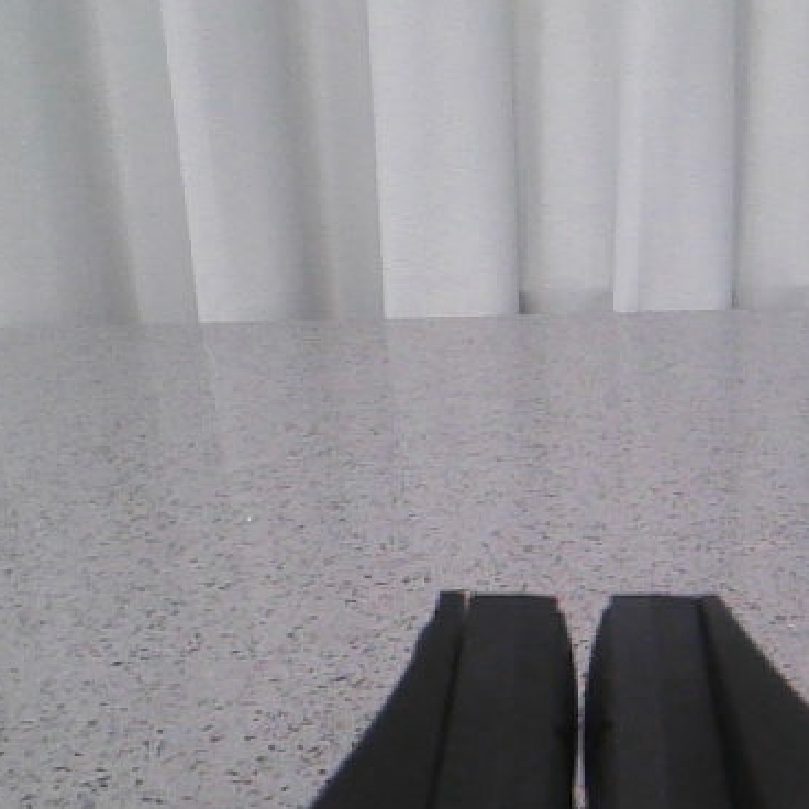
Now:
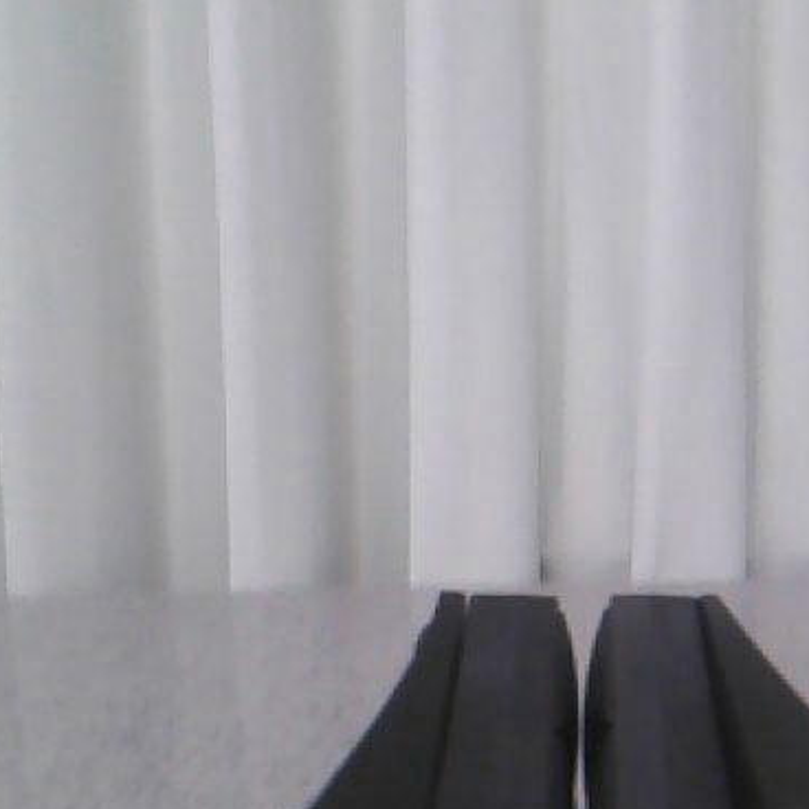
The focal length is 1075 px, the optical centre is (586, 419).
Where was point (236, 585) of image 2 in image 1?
[204, 315]
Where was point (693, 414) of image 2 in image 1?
[679, 129]
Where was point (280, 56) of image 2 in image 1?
out of view
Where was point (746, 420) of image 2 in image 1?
[735, 137]
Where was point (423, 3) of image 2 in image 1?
out of view
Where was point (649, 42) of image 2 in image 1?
out of view
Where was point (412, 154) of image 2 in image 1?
out of view
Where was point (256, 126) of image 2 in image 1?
out of view
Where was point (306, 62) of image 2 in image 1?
out of view
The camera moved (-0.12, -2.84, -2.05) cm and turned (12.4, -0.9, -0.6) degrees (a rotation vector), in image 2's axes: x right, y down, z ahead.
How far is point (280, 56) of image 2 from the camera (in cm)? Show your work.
Same point in image 1: out of view, so can't triangulate
Depth by eye ≈ 70.2 cm
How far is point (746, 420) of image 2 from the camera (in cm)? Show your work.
Same point in image 1: (735, 137)
Lens distortion: small
With the camera's turn undone = (735, 137) rotated by (-12.4, 0.9, 0.6) degrees = (749, 377)
Disparity in y = 377 - 420 = -43 px
Pixels from centre = 377 - 419 = -42 px
Depth = (focal length × move down - pixels from centre × move ahead) / disparity = (1075 × (-2.84) - (-42) × (-2.05)) / (-43) = (-3053 - 86.1) / (-43) = -3139.1 / (-43) = 73.0 cm
